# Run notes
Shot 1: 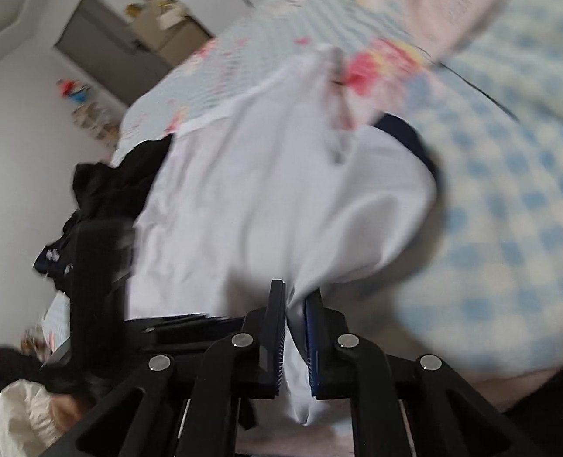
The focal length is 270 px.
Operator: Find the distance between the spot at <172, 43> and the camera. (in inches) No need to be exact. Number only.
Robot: 65
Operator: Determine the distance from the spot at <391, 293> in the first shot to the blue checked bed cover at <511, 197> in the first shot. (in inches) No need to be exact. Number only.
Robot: 3
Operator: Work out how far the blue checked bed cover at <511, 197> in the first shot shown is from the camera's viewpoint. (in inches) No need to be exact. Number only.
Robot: 4
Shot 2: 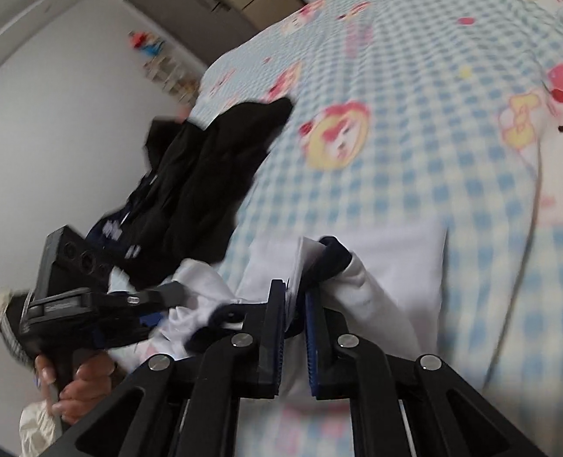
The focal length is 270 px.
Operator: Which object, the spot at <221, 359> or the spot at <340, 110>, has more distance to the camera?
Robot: spot at <340, 110>
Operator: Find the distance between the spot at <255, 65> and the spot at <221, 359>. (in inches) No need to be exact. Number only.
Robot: 43
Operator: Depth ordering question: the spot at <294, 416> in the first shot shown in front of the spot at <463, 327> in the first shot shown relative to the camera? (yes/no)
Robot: No.
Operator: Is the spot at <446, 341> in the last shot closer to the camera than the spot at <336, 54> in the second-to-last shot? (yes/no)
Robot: Yes.
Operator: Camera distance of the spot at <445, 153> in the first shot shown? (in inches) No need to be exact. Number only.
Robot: 6
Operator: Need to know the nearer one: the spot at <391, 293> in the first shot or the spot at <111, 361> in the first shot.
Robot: spot at <111, 361> in the first shot
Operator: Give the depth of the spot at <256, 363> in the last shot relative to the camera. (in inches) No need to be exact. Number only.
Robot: 3
